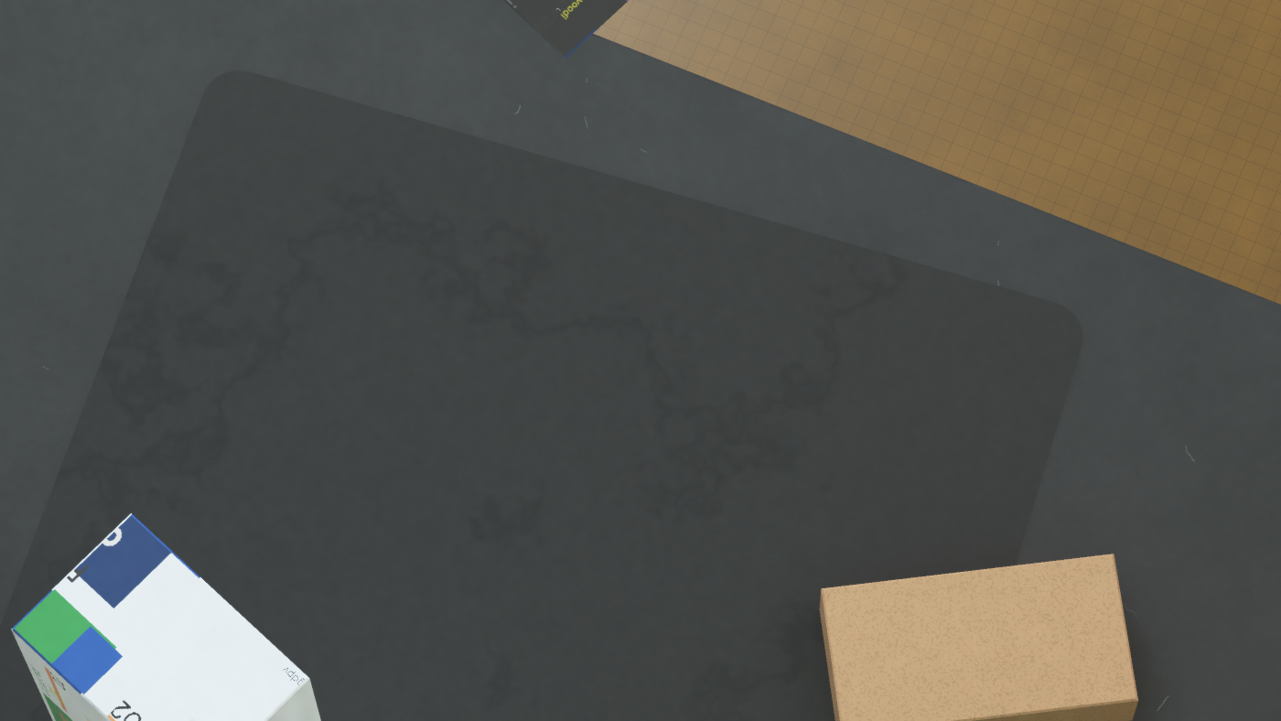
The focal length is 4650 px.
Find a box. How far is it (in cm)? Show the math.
Pixel: (983, 645)
Endpoints: (828, 672), (1127, 636)
Size in pixels = √((1127 - 828)² + (672 - 636)²) = 301 px
Real size ≈ 11.9 cm
Depth = focal length × real size / size in pixels = 4650 × 11.9 / 301 = 183.8 cm
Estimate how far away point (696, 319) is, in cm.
191.8
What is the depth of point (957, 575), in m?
1.85
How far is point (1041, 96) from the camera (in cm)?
268.2
